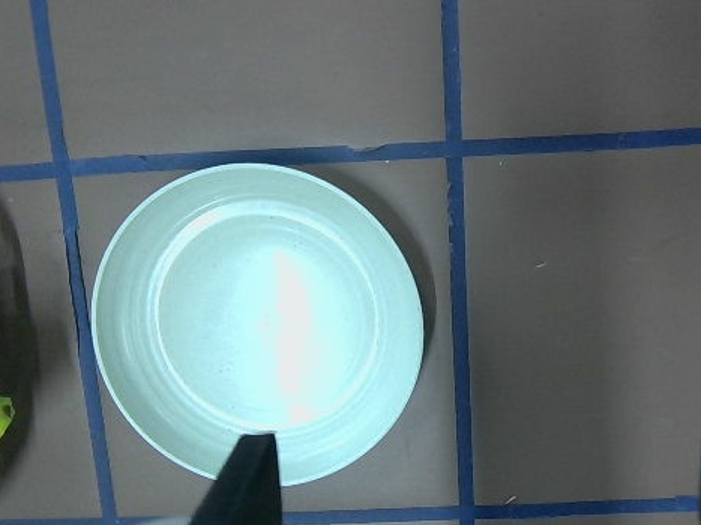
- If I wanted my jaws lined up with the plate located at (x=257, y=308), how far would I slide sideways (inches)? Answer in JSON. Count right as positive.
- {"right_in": -5.1}
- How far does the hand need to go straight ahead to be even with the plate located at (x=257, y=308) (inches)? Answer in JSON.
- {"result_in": 10.7}
